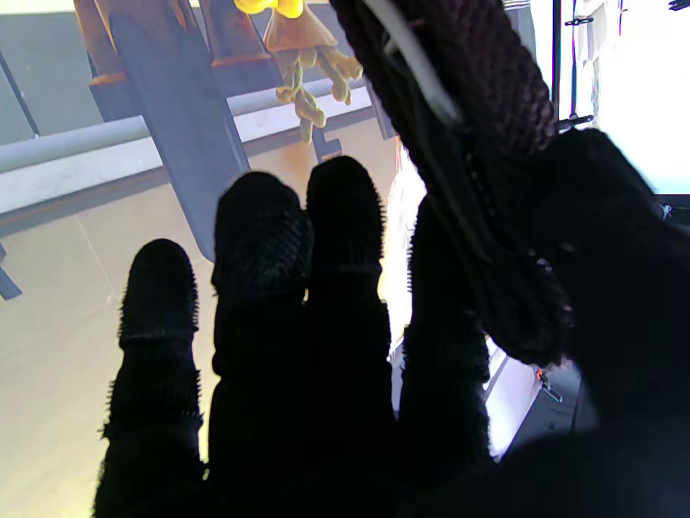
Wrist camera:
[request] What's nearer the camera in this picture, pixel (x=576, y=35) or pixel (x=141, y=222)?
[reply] Pixel (x=141, y=222).
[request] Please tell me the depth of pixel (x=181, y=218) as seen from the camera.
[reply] Roughly 36.8 cm.
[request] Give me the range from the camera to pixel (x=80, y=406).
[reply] Roughly 31.4 cm.
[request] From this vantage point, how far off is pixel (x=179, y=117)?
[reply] Roughly 36.2 cm.
